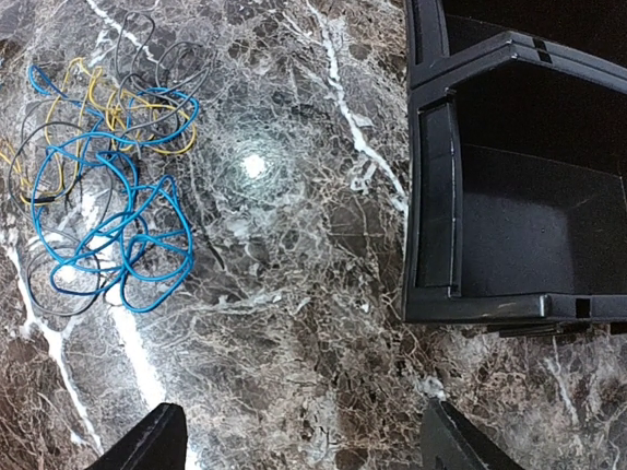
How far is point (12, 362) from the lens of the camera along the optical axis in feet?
0.57

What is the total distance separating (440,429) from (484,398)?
0.12 m

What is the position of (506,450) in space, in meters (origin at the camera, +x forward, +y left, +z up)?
(0.160, -0.104, -0.115)

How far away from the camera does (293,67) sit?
0.754ft

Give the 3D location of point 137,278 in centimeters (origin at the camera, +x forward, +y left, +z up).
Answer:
(19.0, 9.7, -2.4)

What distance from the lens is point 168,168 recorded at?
209 millimetres

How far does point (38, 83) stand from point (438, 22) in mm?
306

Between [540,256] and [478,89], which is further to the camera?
[540,256]

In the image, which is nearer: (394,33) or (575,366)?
(575,366)

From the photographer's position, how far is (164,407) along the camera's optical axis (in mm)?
80

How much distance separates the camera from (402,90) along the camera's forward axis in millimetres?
224

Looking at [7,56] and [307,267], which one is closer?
[307,267]

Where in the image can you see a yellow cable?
[127, 108]

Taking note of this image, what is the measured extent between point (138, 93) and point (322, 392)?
0.22m

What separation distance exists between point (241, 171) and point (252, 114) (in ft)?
0.13

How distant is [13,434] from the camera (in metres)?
0.16

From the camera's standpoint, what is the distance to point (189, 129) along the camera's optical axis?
0.22 m

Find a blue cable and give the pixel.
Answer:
(116, 223)

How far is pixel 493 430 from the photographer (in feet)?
0.54
